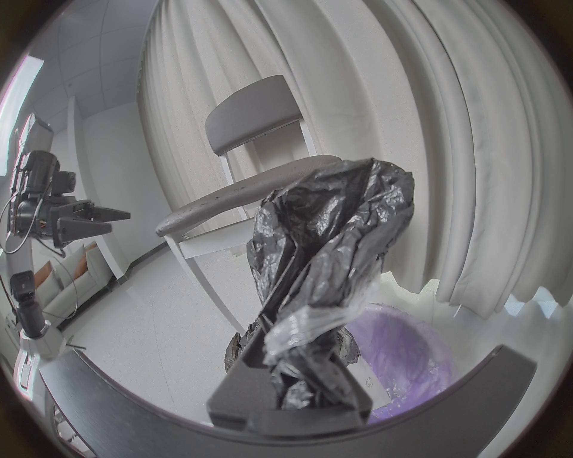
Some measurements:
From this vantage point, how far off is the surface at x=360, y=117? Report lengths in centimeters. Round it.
30

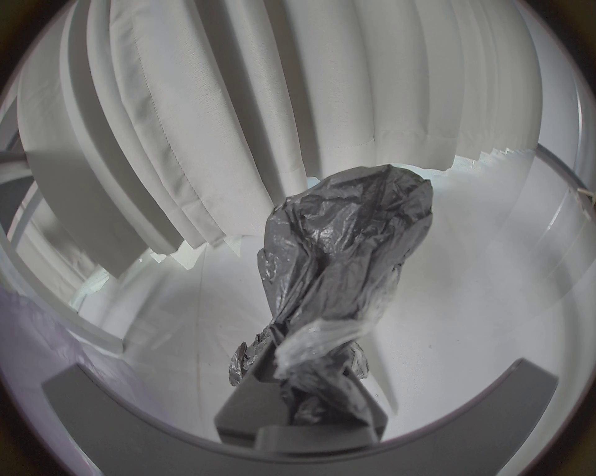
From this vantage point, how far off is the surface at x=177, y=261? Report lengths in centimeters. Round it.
29

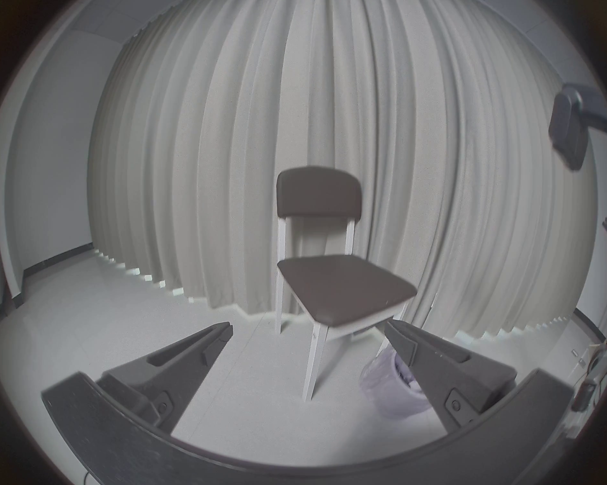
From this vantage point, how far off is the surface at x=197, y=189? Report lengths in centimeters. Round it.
68

